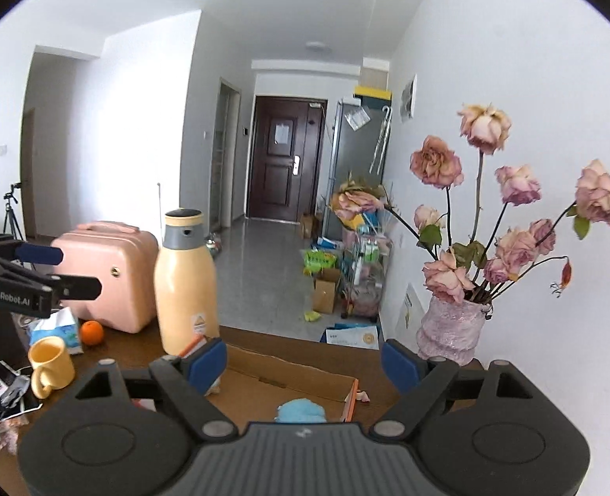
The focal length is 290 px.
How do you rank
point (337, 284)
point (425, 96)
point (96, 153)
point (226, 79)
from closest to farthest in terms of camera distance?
point (425, 96) → point (337, 284) → point (96, 153) → point (226, 79)

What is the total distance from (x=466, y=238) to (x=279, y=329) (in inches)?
59.66

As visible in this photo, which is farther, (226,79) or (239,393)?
(226,79)

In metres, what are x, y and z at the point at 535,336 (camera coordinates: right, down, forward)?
(0.500, 0.179, 0.463)

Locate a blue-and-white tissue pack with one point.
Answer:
(55, 328)

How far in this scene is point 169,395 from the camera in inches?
2.73

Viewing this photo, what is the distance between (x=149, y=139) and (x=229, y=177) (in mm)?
1643

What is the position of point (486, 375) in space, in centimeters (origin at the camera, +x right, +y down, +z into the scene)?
(6.2, 4.2, 7.9)

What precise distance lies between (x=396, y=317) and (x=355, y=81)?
3.913 m

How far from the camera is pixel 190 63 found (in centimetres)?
228.2

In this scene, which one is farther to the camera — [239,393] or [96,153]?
[96,153]

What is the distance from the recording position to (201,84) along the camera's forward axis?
8.603 feet

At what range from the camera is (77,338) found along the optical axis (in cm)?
50.0

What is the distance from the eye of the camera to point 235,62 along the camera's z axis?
3.279 metres

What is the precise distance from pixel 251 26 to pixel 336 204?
11.147ft

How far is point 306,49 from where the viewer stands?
3.319m

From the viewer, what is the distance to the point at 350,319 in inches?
87.85

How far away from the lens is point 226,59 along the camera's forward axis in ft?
9.947
